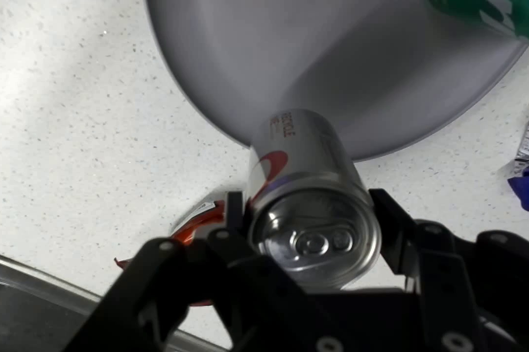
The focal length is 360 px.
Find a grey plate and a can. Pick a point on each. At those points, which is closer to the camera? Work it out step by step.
Grey plate: at (377, 62), depth ≈ 26.5 cm
Can: at (314, 229), depth ≈ 14.2 cm
Comparison: 14.2 < 26.5
Closer to the camera: can
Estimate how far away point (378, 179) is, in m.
0.332
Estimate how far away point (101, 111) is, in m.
0.283
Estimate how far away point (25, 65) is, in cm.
26.0
